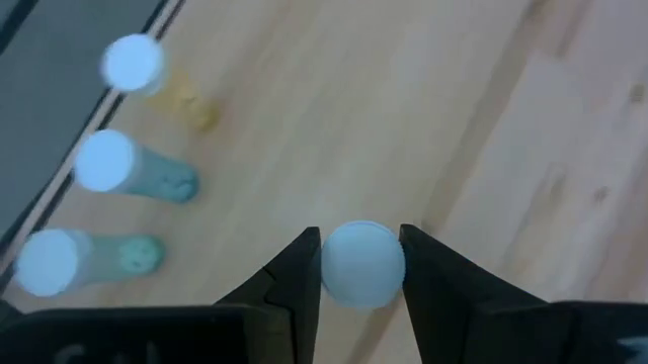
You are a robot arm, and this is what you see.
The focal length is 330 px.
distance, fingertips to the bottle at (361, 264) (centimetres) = 1.6
